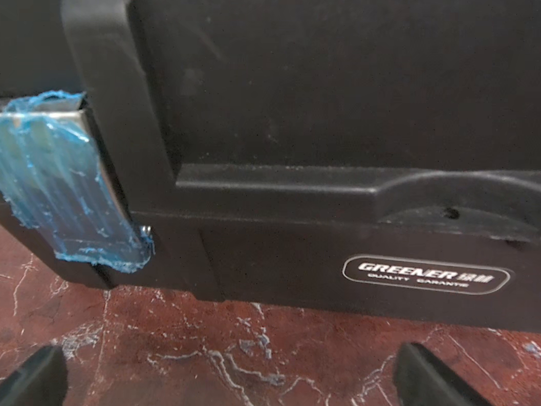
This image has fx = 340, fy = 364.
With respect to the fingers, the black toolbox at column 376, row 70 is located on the right.
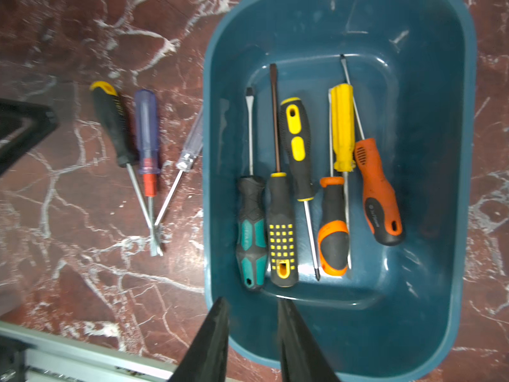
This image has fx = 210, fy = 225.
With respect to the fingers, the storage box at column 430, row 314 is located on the right.
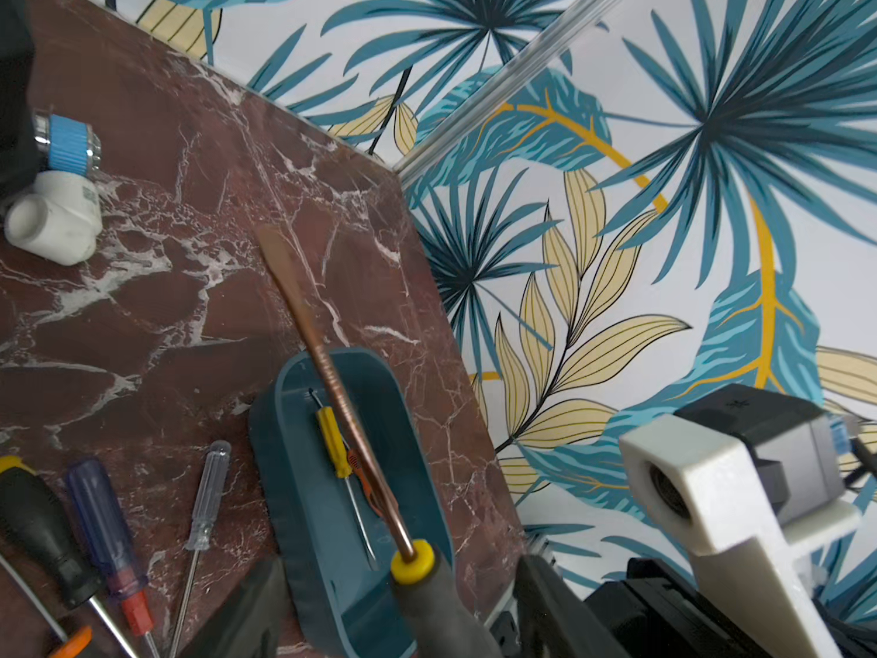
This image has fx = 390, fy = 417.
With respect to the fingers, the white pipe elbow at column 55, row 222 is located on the left.
